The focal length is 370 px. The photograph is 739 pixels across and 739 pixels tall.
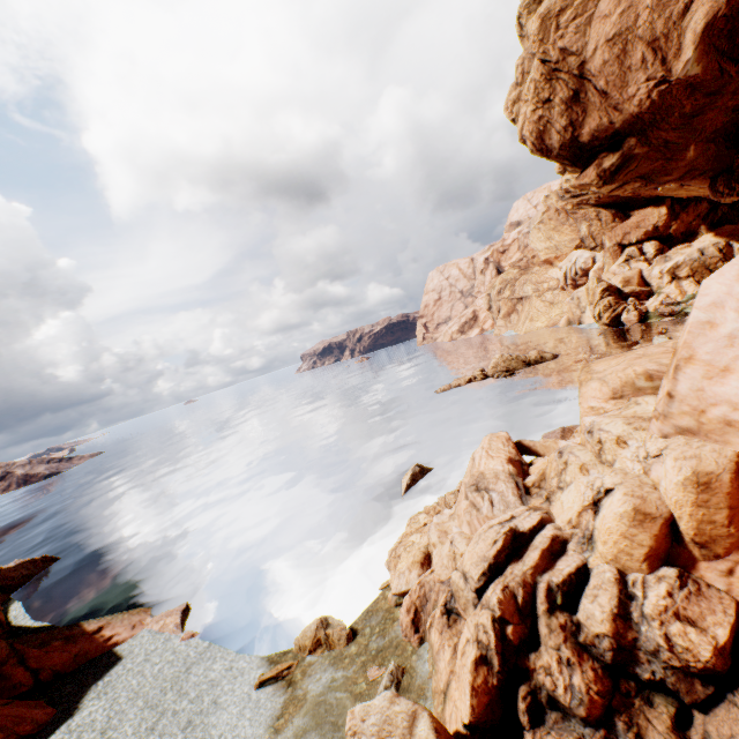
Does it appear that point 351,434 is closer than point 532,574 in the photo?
No

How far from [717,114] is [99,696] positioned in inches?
1972

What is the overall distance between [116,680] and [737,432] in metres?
22.9

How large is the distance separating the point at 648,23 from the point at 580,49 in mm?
5096

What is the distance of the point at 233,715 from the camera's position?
12.4 m

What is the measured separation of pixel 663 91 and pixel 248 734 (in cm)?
4152

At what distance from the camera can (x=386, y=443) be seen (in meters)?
37.9

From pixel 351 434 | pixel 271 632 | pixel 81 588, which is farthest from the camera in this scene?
pixel 351 434

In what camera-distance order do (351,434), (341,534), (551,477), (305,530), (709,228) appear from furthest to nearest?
(709,228) → (351,434) → (305,530) → (341,534) → (551,477)

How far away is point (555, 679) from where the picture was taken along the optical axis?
814 centimetres

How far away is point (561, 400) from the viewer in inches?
1334

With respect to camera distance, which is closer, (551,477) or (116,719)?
(551,477)

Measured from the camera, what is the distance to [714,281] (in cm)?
771

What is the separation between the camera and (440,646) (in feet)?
35.0

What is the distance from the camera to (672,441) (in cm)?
838

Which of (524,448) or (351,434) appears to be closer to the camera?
(524,448)

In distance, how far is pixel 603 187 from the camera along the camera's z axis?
37250 millimetres

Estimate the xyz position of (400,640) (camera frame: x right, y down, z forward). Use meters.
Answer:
(1.08, 9.56, 13.04)

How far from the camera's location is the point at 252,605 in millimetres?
19078

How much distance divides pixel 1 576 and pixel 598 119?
6290 cm

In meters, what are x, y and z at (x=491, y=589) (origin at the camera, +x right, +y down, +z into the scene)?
(3.00, 5.42, 9.10)

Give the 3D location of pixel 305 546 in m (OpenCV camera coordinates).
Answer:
(-4.01, 11.09, 23.11)

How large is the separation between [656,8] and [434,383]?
4536 centimetres
